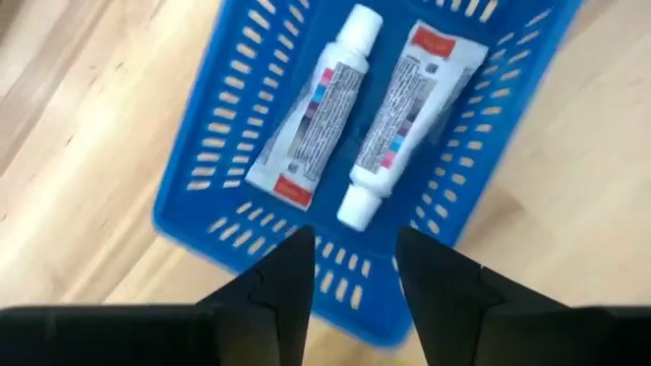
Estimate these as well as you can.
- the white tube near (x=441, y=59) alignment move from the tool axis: right by 2 in and up by 2 in
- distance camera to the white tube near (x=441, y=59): 6 in
